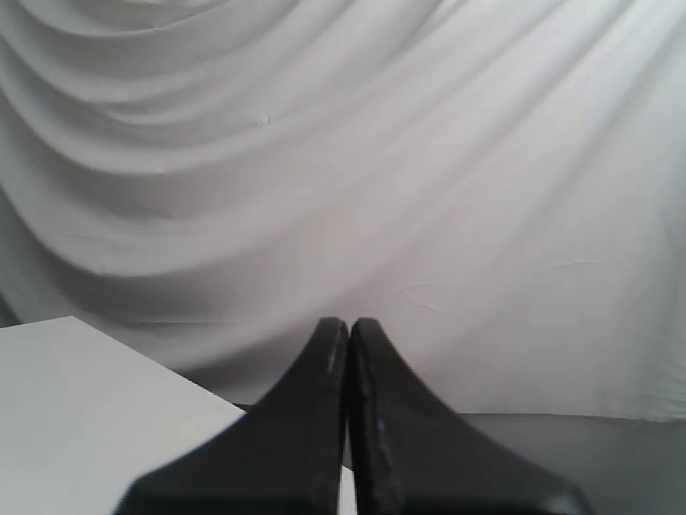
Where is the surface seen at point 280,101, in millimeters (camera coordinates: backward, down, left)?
(-933, -239, 109)

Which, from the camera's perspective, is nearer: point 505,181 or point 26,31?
point 505,181

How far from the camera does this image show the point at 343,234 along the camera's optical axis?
0.959 metres

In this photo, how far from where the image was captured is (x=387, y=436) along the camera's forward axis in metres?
0.069

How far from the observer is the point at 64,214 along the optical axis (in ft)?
3.594

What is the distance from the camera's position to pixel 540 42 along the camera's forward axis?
0.855 metres

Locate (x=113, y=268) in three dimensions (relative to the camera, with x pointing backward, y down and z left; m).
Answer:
(-1.041, 0.062, 0.448)

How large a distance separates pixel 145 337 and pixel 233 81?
0.545 metres

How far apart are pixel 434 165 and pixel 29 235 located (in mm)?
855

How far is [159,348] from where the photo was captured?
1073 mm

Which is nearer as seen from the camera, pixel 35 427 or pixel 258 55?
pixel 35 427

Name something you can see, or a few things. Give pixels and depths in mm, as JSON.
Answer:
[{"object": "grey cloth", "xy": [322, 129], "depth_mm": 935}]

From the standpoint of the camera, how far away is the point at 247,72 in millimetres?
923

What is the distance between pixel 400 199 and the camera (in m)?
0.937

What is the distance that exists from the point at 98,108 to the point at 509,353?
883mm

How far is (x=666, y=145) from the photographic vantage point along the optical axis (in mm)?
814

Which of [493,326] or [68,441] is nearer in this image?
[68,441]

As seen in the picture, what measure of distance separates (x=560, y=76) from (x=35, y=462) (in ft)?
2.994
